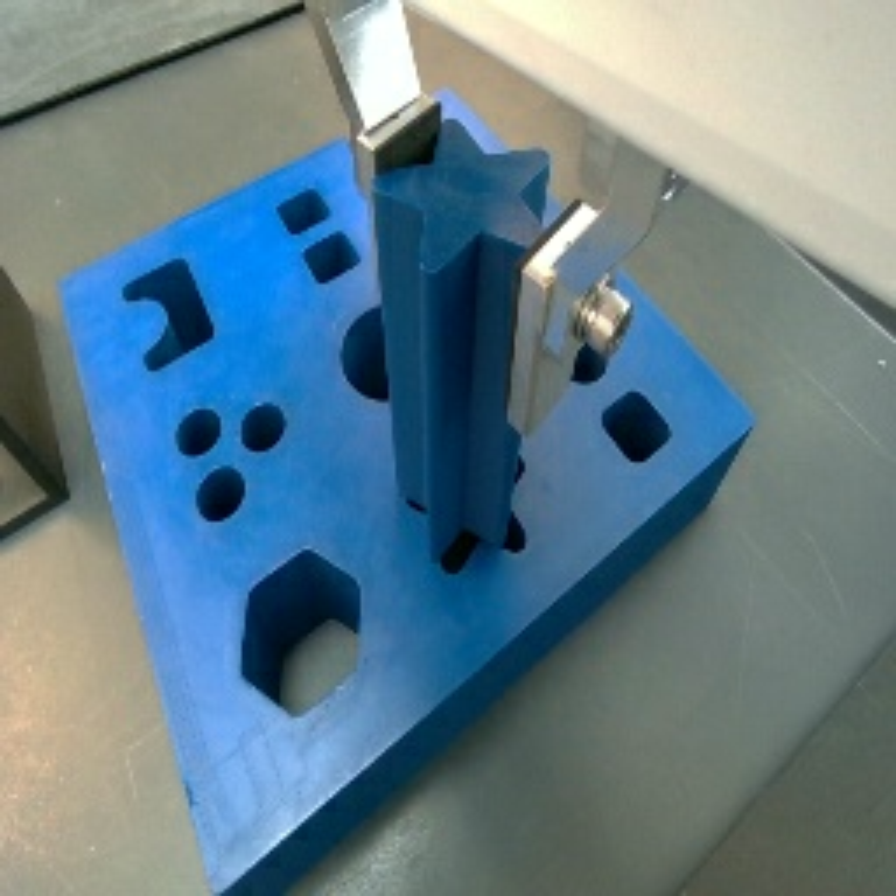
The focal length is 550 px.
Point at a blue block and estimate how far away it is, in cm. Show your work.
Location: (218, 351)
Edge pixels: (121, 249), (509, 681)
Apparent size = sqrt((509 - 121)^2 + (681 - 249)^2) = 581 px
Physical size: about 23.8 cm
Depth = focal length * physical size / apparent size = 550 * 23.8 / 581 = 22.5 cm
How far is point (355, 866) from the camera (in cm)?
19.6
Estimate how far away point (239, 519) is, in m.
0.20
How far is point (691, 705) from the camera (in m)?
0.22
